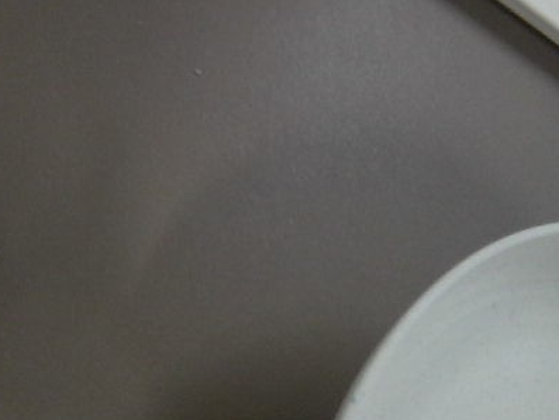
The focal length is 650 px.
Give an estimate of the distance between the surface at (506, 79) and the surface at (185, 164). About 154 millimetres.
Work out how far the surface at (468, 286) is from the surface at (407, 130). About 92 millimetres.
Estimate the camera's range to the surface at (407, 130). About 266 millimetres.
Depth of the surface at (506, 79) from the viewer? About 293 millimetres.
